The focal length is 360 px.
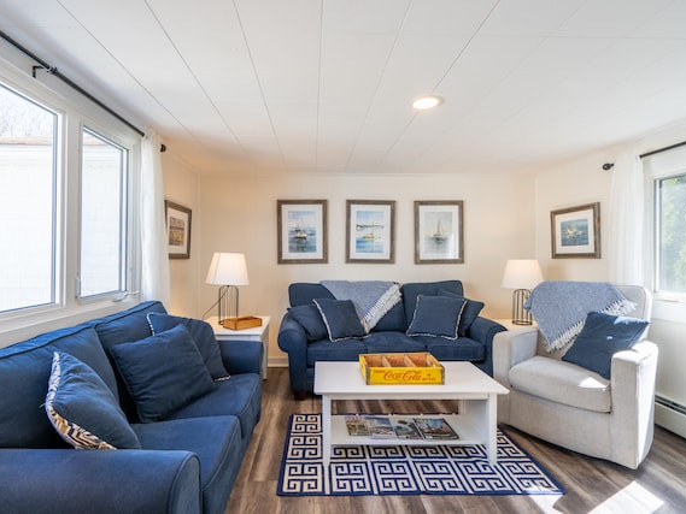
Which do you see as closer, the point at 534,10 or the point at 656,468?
the point at 534,10

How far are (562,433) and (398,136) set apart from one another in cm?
237

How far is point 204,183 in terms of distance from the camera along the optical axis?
4.11 metres

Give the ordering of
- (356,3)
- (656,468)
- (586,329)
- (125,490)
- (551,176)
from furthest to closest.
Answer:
(551,176) → (586,329) → (656,468) → (356,3) → (125,490)

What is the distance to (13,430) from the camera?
1.16 metres

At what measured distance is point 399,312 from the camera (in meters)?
3.82

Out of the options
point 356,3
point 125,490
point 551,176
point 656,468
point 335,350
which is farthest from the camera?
point 551,176

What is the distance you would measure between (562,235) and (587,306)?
135 cm

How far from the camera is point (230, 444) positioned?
5.20 feet

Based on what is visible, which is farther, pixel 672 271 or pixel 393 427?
pixel 672 271

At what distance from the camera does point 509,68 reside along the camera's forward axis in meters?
1.90

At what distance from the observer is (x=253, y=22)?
148 centimetres

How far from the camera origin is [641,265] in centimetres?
298

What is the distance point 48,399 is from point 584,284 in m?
3.38

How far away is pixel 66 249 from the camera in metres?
1.94

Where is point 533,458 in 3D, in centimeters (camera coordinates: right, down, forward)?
(118, 125, 231)

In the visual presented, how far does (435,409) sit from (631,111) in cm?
254

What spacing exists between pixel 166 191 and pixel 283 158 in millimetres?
1130

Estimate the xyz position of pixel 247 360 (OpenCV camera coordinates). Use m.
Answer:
(-0.66, 0.71, 2.46)

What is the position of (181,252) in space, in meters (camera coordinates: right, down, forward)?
(-1.60, -0.05, 3.51)

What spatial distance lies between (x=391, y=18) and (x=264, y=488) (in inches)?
92.1

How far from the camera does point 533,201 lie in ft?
14.5

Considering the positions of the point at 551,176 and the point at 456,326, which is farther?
the point at 551,176
